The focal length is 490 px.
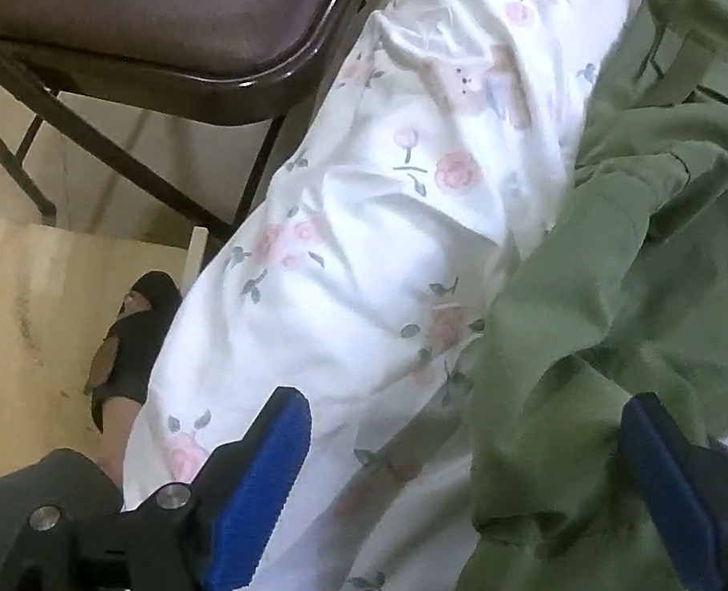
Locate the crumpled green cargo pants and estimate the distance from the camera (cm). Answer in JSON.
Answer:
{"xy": [694, 204], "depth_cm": 21.1}

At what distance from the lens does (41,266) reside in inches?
20.60

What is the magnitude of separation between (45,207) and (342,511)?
702 millimetres

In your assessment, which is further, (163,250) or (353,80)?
(163,250)

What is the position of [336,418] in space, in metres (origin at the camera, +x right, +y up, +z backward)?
(-0.011, -0.045, -0.179)

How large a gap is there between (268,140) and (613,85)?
1.801 ft

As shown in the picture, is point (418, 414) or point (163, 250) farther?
point (163, 250)

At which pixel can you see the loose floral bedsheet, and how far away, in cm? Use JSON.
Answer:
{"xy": [342, 204], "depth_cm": 20.6}

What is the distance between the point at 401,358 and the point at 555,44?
20.7cm

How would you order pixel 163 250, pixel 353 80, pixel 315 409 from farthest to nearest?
pixel 163 250
pixel 353 80
pixel 315 409

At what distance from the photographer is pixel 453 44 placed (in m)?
0.244

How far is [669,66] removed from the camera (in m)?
0.259

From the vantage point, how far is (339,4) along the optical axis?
310mm

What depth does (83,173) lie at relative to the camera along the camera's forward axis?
68.0 centimetres

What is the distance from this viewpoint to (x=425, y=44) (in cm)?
24.8

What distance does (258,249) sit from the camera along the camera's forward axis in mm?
209

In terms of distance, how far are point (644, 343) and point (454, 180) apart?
120mm

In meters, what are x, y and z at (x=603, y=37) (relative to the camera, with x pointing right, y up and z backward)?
(0.155, 0.175, -0.270)

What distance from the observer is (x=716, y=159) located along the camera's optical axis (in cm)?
20.1
